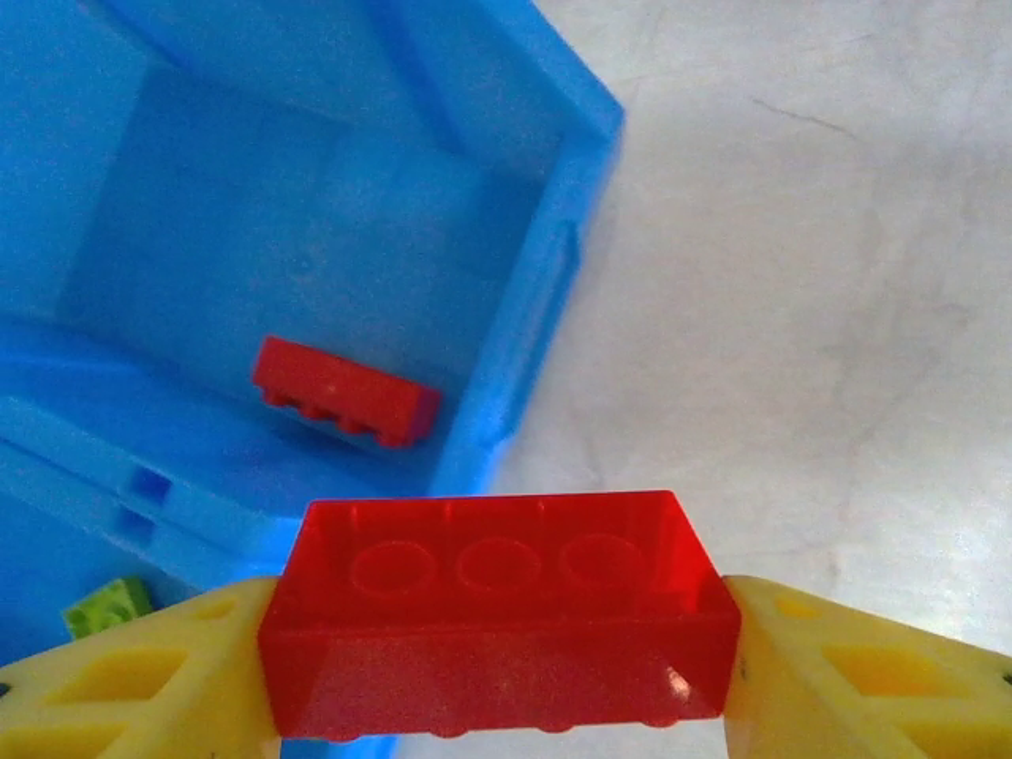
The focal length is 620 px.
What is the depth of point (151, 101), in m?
0.28
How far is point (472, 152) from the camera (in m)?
0.24
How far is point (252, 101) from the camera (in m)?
0.27
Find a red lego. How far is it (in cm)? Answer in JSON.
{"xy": [448, 617], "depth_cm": 8.0}
